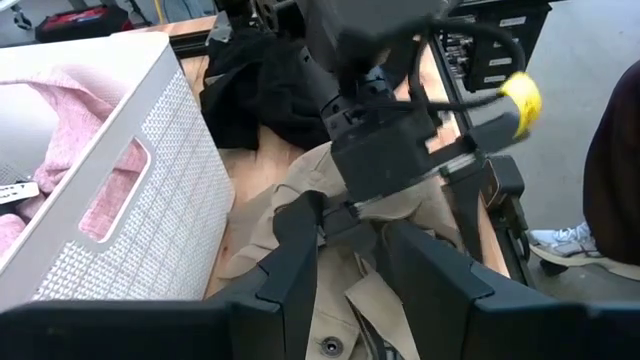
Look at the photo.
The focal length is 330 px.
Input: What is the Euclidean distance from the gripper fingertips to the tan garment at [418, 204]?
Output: 5.2 inches
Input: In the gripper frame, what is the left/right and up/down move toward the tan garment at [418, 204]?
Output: right: 2.2 inches, down: 1.4 inches
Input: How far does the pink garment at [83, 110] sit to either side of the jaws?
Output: left: 9.3 inches
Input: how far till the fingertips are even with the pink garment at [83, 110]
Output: 8.2 inches
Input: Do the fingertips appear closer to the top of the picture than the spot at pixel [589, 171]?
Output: no
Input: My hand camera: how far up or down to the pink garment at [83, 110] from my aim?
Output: up: 0.7 inches
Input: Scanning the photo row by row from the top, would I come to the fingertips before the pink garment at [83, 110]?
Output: no
